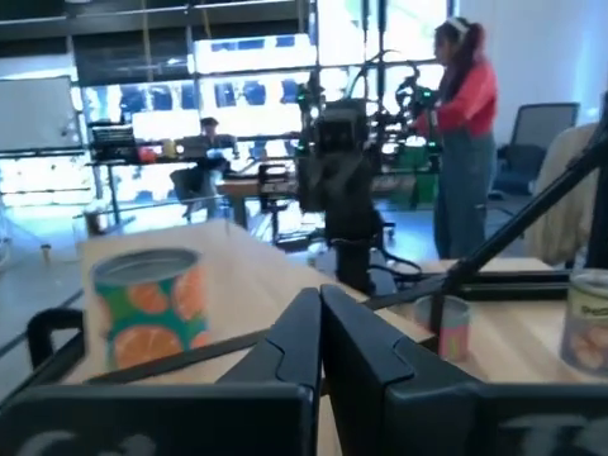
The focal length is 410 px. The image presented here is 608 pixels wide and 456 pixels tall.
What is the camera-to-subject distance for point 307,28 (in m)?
4.38

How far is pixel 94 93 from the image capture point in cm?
434.2

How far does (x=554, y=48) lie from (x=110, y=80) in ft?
14.23

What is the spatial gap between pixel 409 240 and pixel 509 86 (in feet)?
5.67

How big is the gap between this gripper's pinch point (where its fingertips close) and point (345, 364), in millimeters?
31

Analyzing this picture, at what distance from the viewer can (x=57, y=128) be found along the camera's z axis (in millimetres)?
3994

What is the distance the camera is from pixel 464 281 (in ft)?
2.11

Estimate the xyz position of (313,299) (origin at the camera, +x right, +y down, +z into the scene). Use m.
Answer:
(0.002, 0.017, 0.097)

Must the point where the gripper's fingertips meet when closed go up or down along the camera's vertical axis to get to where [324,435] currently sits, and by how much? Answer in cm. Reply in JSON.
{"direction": "down", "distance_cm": 17.3}

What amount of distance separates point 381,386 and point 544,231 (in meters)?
2.52

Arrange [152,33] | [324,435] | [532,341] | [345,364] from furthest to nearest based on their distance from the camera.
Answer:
[152,33]
[532,341]
[324,435]
[345,364]

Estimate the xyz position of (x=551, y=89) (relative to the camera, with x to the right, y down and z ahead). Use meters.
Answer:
(2.189, -1.229, 3.759)

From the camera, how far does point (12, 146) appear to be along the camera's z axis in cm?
399.0

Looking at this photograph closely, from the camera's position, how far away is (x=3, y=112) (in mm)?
3933

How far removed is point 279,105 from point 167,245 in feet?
13.67

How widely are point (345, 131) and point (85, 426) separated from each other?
1.509 ft

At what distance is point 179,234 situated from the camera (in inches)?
20.58

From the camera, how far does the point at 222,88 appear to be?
14.393 feet

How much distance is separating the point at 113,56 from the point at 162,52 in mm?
541

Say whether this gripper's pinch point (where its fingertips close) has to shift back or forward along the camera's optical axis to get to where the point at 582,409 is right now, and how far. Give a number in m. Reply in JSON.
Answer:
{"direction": "back", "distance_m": 0.073}

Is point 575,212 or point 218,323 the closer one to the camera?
point 218,323

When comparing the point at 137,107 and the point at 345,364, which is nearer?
the point at 345,364

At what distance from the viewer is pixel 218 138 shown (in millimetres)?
3757

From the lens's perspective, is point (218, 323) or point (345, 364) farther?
point (218, 323)

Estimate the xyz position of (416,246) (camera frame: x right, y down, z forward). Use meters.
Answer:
(0.849, 0.142, 3.187)

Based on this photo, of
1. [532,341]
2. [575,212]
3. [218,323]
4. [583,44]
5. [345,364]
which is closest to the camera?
[345,364]

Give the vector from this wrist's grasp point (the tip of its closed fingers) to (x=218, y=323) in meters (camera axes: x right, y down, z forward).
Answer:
(-0.065, 0.049, 0.181)
